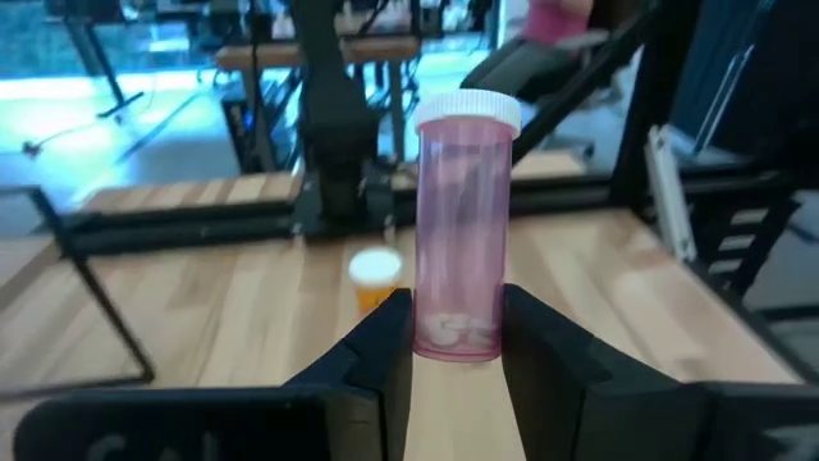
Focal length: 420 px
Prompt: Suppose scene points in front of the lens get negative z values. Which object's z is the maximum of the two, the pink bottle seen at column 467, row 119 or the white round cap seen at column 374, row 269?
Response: The pink bottle.

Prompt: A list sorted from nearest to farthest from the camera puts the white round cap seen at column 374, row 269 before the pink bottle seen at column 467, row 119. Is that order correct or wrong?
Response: Wrong.

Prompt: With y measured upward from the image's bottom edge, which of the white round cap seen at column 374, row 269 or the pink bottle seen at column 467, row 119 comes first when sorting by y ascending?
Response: The white round cap.

